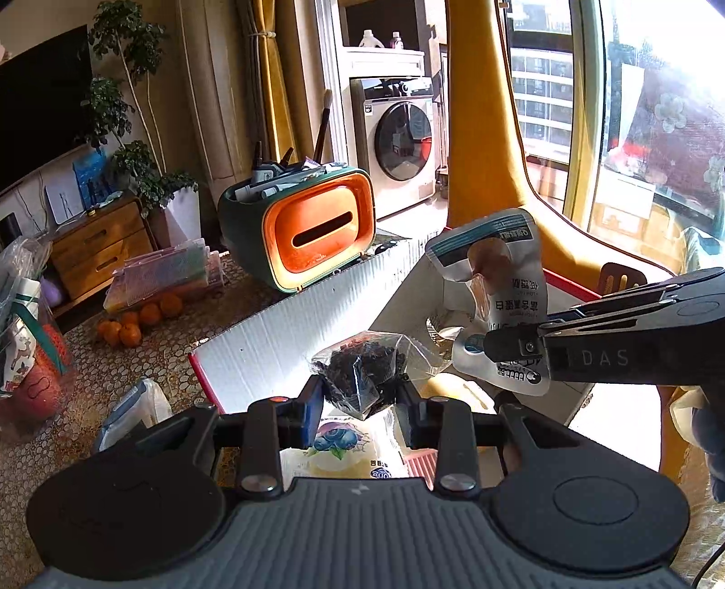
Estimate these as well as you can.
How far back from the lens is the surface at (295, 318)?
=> 27.8cm
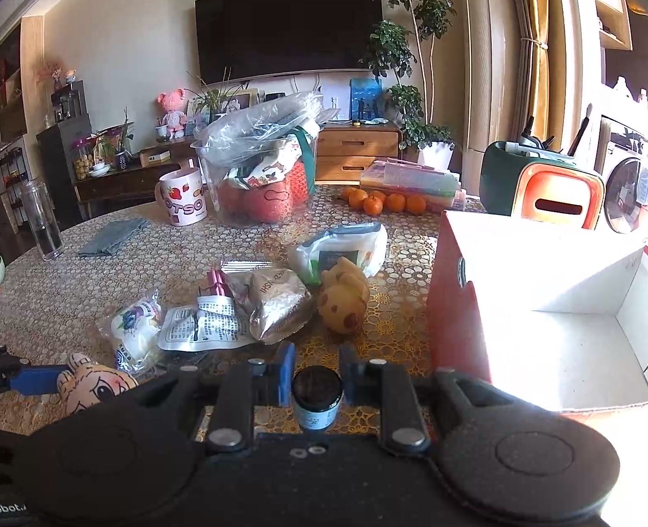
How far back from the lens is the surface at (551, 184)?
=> 34.8cm
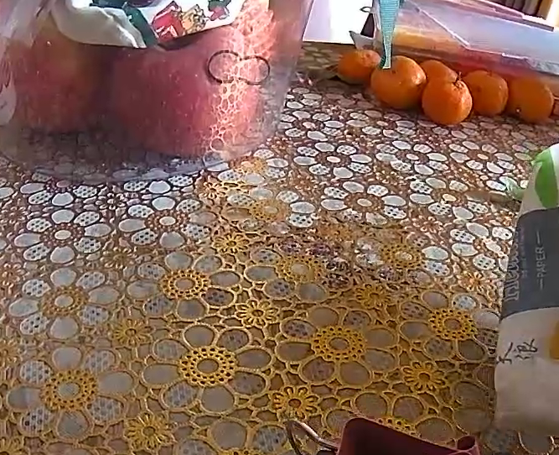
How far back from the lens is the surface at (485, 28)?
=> 46.7cm
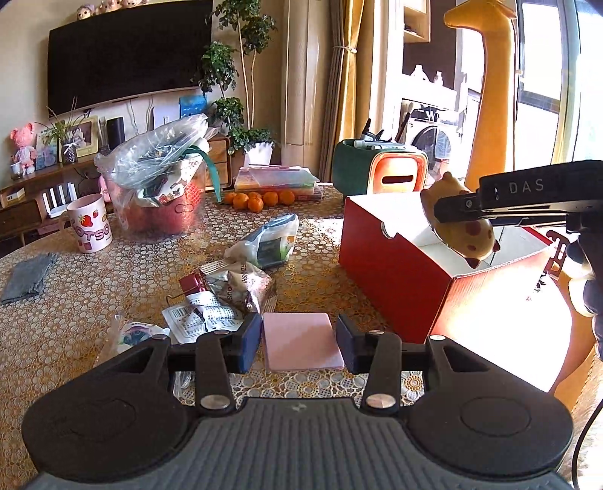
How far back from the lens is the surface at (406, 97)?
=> 162.3cm
